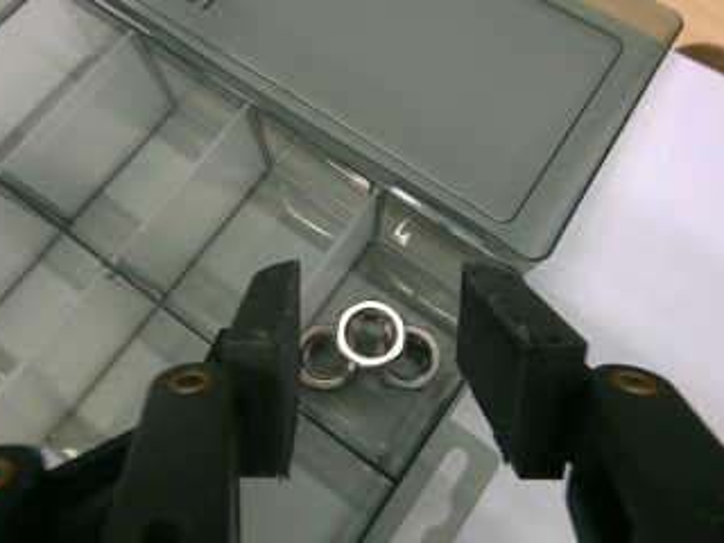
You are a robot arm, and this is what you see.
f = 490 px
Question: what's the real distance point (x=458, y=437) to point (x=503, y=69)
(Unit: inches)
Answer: Approximately 5.6 inches.

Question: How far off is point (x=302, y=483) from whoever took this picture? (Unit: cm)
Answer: Approximately 15.8 centimeters.

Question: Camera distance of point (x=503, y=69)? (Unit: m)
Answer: Approximately 0.197 meters.

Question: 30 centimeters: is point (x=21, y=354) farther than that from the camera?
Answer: No.

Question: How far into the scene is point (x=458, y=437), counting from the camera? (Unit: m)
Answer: Approximately 0.164 meters.

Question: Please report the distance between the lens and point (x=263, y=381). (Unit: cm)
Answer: Approximately 7.3 centimeters.

